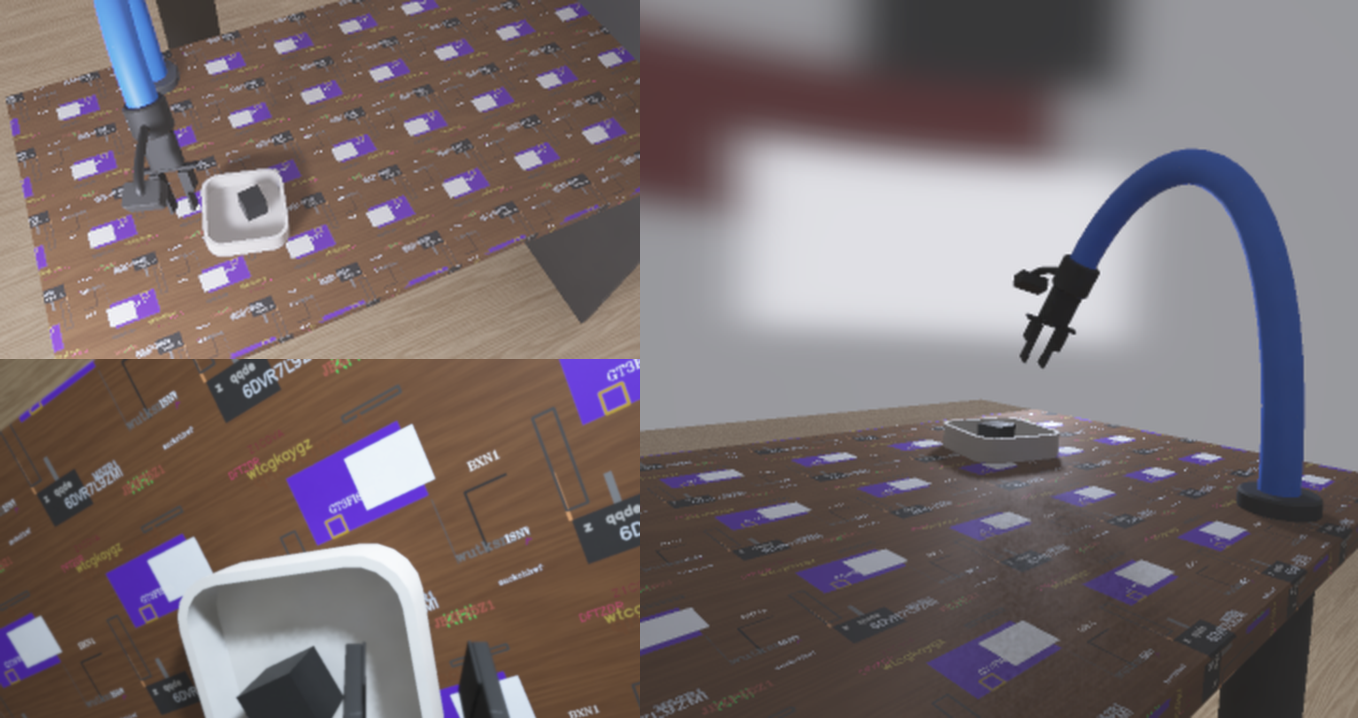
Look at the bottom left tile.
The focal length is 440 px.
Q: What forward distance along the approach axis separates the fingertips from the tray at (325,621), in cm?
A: 11
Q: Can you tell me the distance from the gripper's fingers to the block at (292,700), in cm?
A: 14
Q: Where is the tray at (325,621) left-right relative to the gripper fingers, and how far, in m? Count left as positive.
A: 0.04
